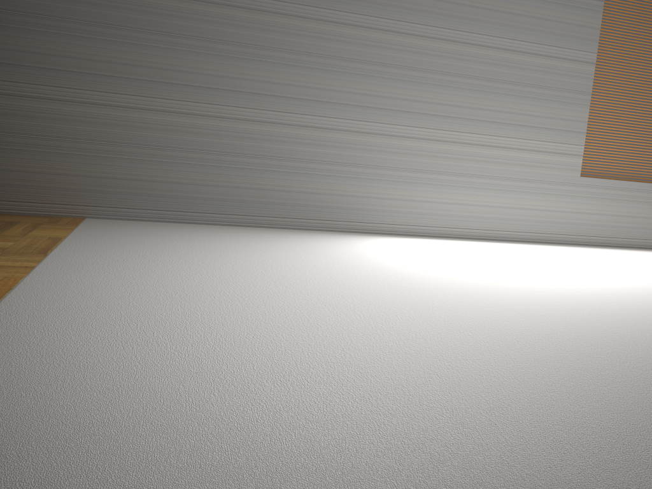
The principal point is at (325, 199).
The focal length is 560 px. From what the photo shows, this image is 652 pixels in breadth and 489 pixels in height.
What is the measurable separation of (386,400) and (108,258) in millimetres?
1992

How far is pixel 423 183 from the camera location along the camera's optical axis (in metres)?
4.99

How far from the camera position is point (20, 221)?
389 centimetres

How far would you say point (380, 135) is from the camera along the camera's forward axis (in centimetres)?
483

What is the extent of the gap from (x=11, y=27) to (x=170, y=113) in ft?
4.05

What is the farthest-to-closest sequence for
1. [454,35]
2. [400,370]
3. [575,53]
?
[575,53], [454,35], [400,370]

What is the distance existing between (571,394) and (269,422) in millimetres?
1005

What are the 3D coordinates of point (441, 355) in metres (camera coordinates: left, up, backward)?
(-0.42, -0.57, -2.05)

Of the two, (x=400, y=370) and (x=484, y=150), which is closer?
(x=400, y=370)

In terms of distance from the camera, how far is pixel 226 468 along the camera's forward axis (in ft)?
4.00

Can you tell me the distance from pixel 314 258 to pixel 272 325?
139cm

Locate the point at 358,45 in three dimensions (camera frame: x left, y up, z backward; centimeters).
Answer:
(-27, 128, -469)

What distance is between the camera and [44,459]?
1.19 meters

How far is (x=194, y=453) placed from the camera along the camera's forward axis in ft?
4.15

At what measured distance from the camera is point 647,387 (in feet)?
6.33

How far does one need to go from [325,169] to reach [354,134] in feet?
1.26

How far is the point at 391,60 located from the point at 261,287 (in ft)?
8.95

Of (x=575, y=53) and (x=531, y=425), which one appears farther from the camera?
(x=575, y=53)

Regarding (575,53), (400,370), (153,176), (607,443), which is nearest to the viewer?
(607,443)

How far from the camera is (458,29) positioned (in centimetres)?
491

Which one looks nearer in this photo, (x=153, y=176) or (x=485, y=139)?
(x=153, y=176)

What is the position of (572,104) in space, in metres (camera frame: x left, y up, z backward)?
(-2.31, 0.89, -5.29)

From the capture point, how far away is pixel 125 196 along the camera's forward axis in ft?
14.3
